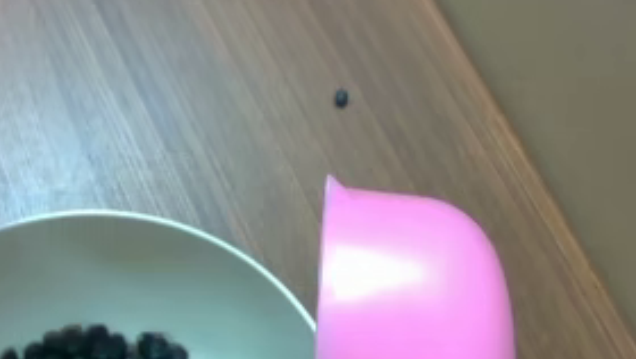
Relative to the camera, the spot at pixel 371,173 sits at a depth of 45 cm.
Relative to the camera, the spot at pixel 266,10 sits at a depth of 50 cm.
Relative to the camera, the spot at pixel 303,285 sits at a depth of 39 cm.
